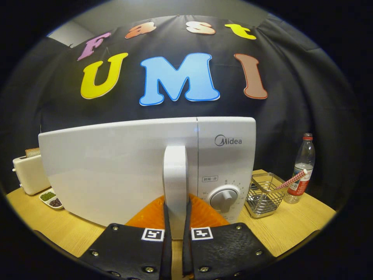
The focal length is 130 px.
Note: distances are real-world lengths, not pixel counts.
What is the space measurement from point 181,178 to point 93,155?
12.0 cm

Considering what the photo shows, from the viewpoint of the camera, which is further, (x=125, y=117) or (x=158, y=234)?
(x=125, y=117)

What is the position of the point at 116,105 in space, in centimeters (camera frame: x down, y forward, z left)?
(-19.0, 50.3, 31.4)

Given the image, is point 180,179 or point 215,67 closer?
point 180,179

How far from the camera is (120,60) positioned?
48.6 cm

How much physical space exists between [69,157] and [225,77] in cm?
61.2

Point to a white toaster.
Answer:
[29,173]

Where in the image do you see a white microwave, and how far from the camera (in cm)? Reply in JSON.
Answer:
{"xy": [112, 171], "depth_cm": 13.4}

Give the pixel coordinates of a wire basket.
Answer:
[265,194]

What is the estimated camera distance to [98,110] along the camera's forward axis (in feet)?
1.651

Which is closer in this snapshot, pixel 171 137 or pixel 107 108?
pixel 171 137

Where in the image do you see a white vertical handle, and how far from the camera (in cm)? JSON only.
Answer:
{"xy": [176, 183], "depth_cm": 10.4}

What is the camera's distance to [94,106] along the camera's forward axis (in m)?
0.500

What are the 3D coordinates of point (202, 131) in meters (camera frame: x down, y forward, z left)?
(-0.010, 0.131, -0.017)

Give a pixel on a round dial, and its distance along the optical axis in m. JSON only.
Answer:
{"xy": [223, 199], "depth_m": 0.133}

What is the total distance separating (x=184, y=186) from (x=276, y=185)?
0.301 metres

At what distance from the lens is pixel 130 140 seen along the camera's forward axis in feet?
0.428

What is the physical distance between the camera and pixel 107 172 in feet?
0.440

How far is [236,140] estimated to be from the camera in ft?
0.441

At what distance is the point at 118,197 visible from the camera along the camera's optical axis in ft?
0.456

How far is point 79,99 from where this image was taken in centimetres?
48.9

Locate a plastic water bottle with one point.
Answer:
[302, 166]
